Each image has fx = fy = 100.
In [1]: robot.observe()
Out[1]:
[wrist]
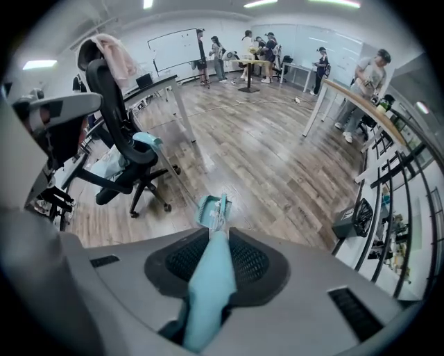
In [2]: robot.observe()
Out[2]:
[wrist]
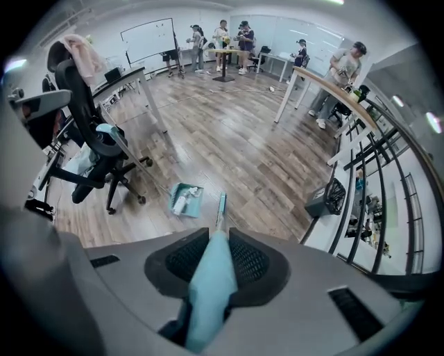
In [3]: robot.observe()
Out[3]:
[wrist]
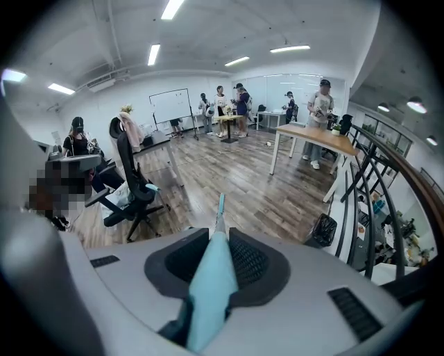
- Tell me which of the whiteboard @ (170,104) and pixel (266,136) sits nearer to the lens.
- the whiteboard @ (170,104)
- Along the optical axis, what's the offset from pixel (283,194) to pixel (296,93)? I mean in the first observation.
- around 49.9 inches
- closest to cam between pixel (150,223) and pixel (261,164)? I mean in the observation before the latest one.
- pixel (150,223)
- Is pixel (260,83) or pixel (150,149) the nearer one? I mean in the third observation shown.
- pixel (150,149)
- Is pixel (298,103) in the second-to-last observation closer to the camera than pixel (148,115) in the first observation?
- yes
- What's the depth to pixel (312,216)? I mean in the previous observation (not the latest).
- around 29.6 inches
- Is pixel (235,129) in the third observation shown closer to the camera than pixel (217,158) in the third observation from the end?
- no
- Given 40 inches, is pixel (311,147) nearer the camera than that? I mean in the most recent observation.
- no
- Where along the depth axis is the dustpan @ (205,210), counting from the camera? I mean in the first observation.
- around 32.5 inches
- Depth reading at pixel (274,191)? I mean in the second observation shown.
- around 34.0 inches
